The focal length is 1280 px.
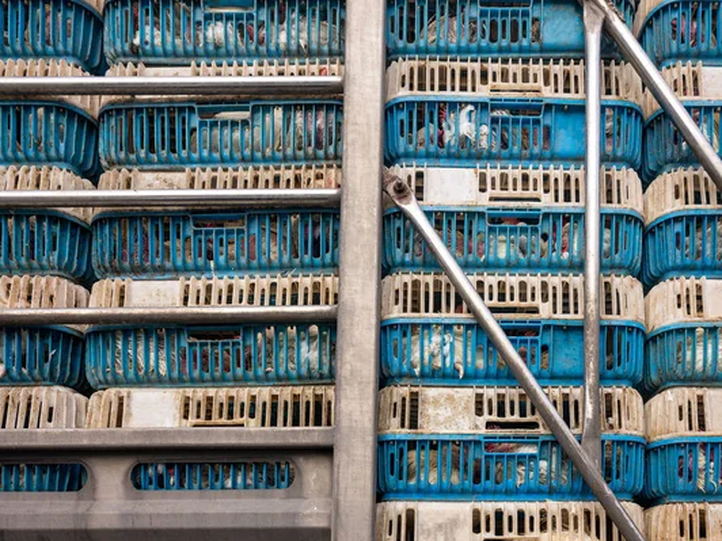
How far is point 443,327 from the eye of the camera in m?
3.67

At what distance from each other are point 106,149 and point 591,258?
59.0 inches

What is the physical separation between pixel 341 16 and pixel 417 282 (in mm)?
870

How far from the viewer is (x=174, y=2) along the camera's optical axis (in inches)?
156

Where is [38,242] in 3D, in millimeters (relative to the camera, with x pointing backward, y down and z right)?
(-3826, -85, -965)

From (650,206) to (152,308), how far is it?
1514mm

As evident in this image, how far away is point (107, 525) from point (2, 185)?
3.63 ft

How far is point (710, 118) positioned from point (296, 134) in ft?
4.08

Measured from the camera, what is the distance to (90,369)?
376cm

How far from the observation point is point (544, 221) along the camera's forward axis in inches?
148

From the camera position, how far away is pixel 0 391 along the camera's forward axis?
370cm

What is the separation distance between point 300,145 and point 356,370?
753 millimetres

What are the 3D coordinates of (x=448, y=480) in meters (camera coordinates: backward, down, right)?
(-3.57, 0.59, 0.24)

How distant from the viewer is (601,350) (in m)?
3.68

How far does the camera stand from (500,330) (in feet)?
11.8

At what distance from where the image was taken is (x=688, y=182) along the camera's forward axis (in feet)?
12.4

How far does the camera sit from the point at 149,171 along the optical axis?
3900 millimetres

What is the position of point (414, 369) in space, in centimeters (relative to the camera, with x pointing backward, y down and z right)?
(-367, 28, 15)
